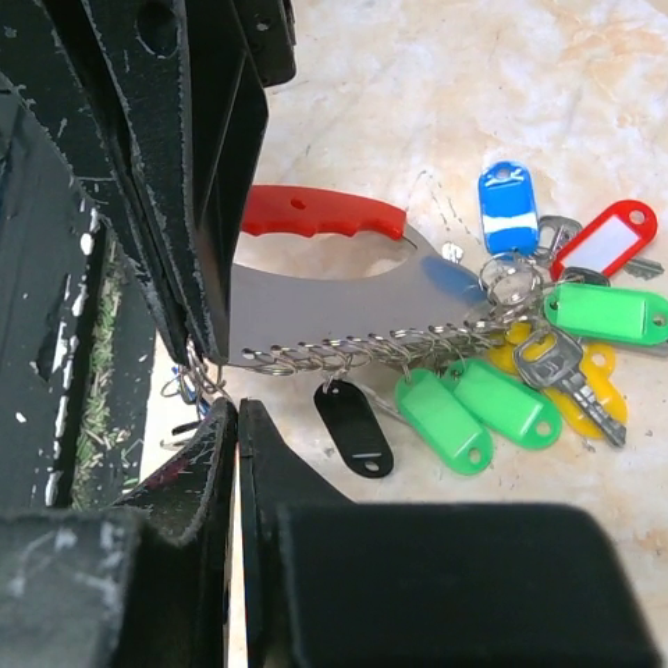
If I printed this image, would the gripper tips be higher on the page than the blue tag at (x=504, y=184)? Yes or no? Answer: No.
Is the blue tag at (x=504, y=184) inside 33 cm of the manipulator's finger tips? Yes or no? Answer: Yes.
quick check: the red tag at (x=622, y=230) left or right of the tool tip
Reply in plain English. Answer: Relative to my fingers, the red tag at (x=622, y=230) is on my right.
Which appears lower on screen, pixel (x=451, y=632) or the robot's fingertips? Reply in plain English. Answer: Pixel (x=451, y=632) is lower in the photo.
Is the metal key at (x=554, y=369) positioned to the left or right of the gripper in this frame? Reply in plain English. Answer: Horizontally, the metal key at (x=554, y=369) is offset from the gripper to the right.
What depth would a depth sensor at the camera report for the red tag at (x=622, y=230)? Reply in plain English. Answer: Seen from the camera, the red tag at (x=622, y=230) lies at a depth of 22.6 cm.
